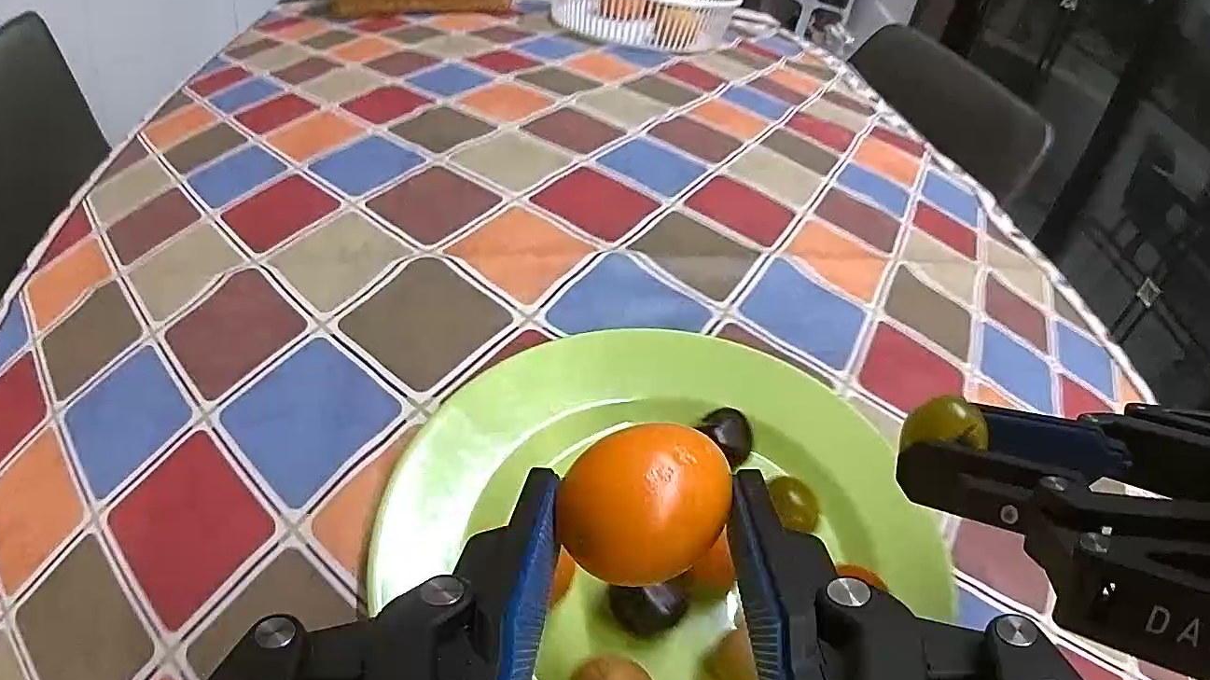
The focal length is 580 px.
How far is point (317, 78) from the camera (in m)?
0.46
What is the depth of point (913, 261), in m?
0.40
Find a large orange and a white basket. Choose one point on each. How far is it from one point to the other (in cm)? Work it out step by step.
Large orange: pixel (642, 503), depth ≈ 10.5 cm
White basket: pixel (591, 6), depth ≈ 60.9 cm
Offset in the image plane ≈ 43.8 cm
Depth offset = 60.9 - 10.5 = 50.4 cm
Total distance = sqrt(offset in the image plane^2 + depth offset^2) = sqrt(43.8^2 + 50.4^2) = 66.8 cm
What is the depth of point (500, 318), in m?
0.28
